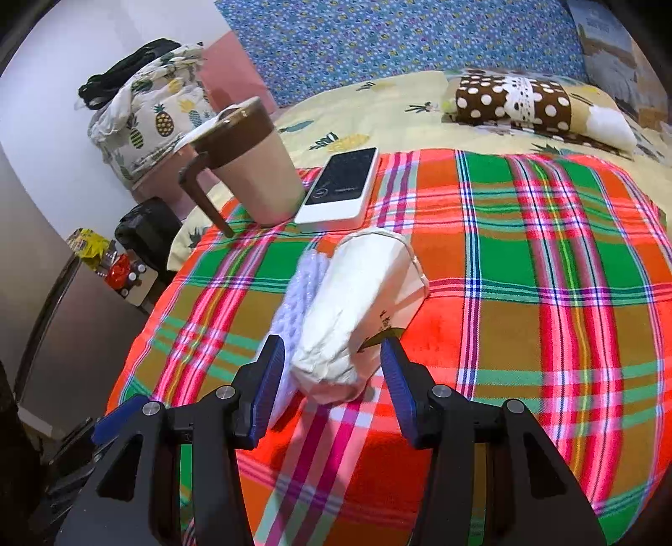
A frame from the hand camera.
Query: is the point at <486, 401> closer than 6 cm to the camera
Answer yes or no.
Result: No
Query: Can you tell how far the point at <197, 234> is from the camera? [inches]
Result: 22.8 in
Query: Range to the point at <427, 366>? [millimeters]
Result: 132 mm
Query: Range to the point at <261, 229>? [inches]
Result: 11.4 in
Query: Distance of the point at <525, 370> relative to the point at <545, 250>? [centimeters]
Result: 9.2 cm
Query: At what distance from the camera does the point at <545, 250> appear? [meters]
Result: 0.138 m
